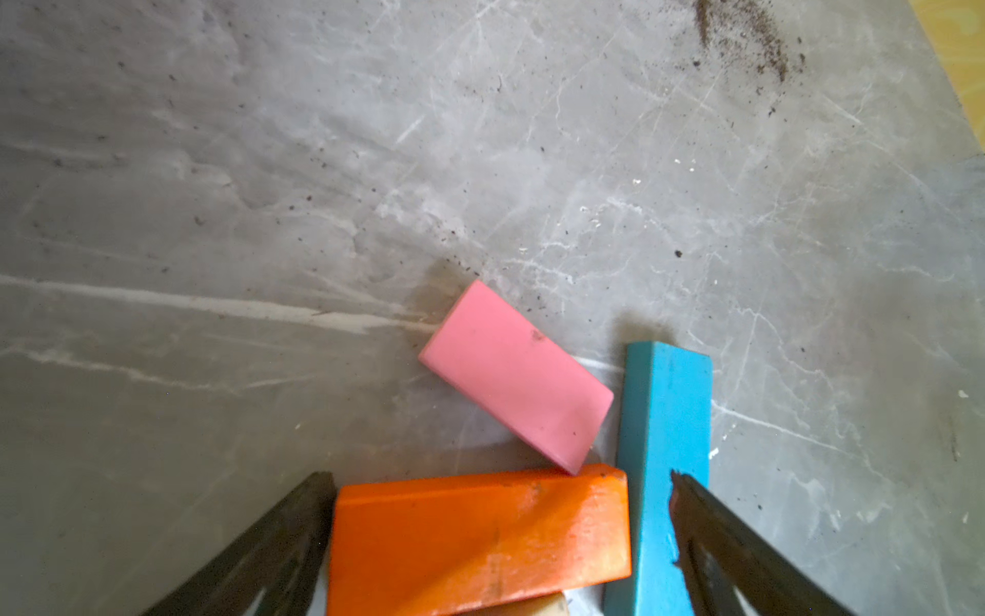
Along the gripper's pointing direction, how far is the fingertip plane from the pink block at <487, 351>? 2.5 cm
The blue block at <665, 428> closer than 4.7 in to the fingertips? yes
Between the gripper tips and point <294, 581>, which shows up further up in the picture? the gripper tips
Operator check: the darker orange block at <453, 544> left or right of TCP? left
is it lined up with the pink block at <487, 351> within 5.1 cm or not yes
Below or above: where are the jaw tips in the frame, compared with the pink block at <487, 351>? below
